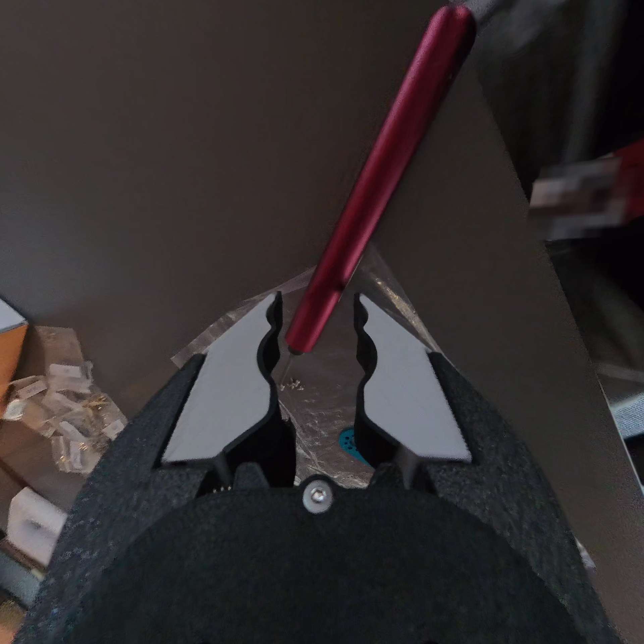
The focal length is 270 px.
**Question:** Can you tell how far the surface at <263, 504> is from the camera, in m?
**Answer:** 0.050

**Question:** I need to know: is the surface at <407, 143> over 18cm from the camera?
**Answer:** nope

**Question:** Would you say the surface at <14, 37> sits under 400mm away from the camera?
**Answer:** yep

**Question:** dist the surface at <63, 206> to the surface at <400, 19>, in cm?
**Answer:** 22.5

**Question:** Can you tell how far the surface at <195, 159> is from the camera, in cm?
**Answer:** 15.4

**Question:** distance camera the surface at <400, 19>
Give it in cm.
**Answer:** 11.6

